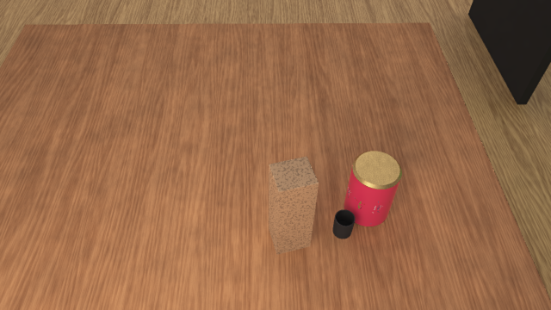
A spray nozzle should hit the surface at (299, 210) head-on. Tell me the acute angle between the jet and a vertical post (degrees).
90
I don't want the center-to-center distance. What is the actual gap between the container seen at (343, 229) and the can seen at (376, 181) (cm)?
0.8
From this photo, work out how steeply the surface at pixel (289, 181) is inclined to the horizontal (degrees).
0
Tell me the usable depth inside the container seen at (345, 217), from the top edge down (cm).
3.1
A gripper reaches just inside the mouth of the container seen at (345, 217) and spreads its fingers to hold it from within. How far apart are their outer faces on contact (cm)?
2.9
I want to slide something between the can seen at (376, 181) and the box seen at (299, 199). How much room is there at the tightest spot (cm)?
7.6
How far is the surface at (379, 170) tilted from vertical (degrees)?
90
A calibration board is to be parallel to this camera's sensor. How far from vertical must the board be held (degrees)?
49
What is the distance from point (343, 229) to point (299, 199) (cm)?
13.3
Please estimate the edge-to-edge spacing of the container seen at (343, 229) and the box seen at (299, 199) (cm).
4.3
